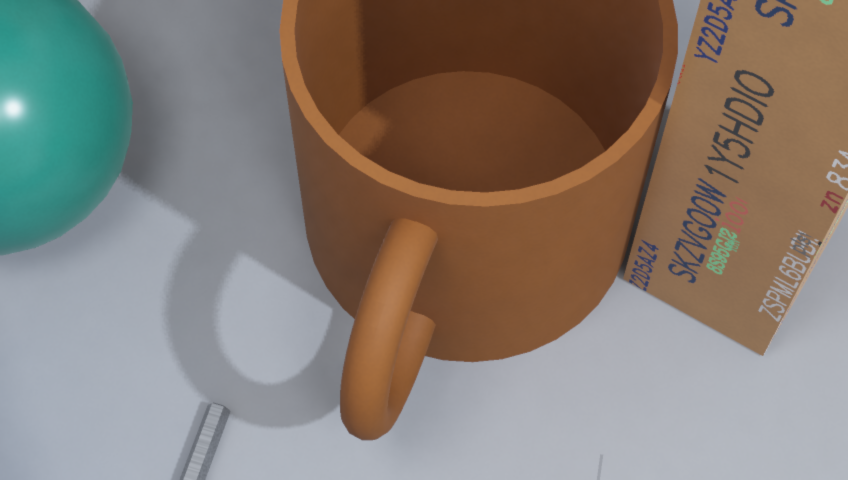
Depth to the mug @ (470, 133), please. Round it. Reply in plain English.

Maybe 42 centimetres.

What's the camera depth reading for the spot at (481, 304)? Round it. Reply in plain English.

About 37 centimetres.

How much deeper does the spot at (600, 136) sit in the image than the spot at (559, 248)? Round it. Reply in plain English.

7 centimetres more distance.

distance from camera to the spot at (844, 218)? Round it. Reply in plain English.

Somewhere near 42 centimetres.

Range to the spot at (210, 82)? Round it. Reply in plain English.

43 centimetres.

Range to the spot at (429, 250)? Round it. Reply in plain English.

33 centimetres.

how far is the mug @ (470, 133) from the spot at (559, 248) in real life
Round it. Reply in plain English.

Looks like 8 centimetres.

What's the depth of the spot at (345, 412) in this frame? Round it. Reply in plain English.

The camera is 34 centimetres from the spot at (345, 412).

